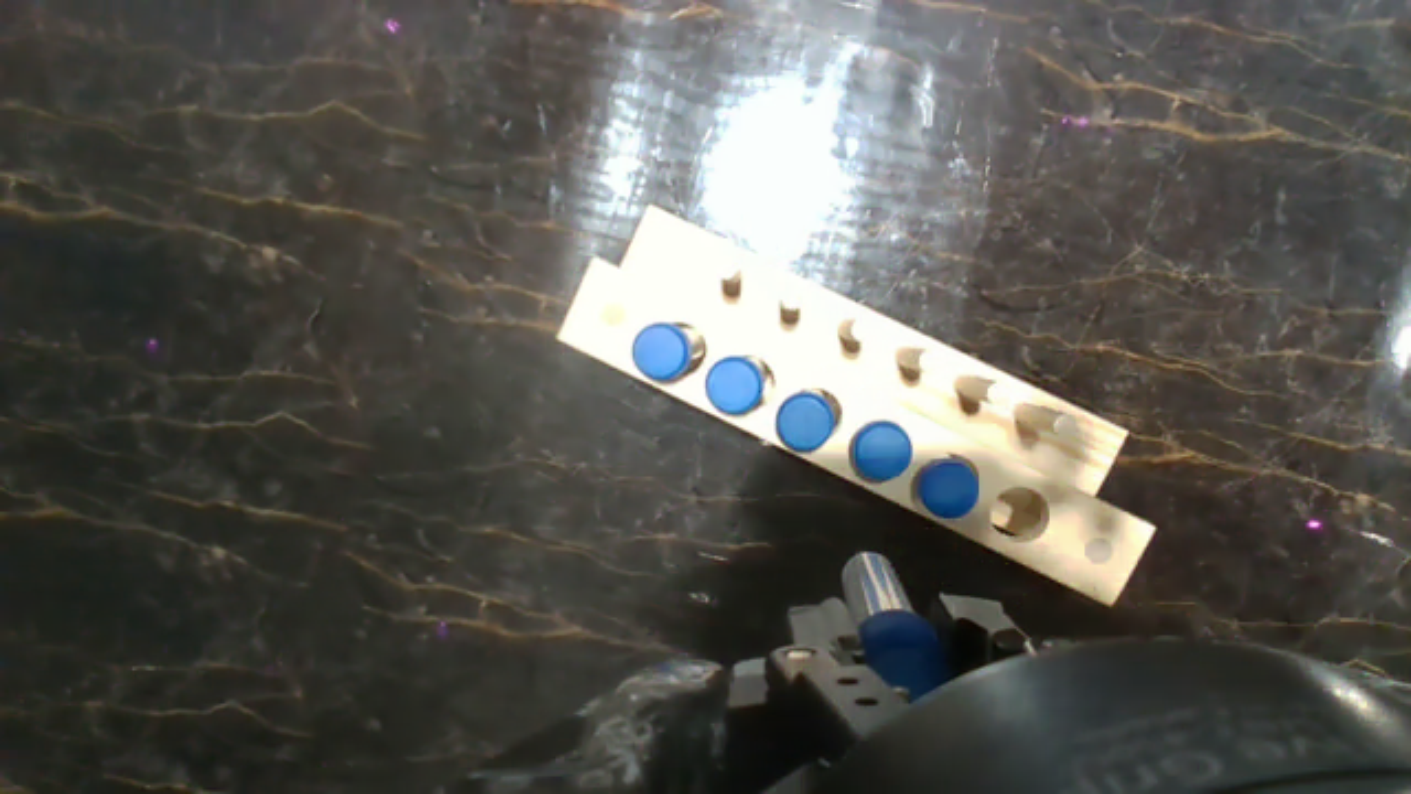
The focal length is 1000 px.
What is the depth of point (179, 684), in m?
0.494
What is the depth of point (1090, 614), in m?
0.466
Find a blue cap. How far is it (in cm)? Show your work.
Position in the image: (878, 453)
Edges: (851, 461), (910, 441)
Span in the image = sqrt((910 - 851)**2 + (461 - 441)**2) = 62 px
Real span ~ 2.2 cm
Distance = focal length * real span / span in the image = 1000 * 2.2 / 62 = 35.5 cm
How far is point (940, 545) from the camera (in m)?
0.468
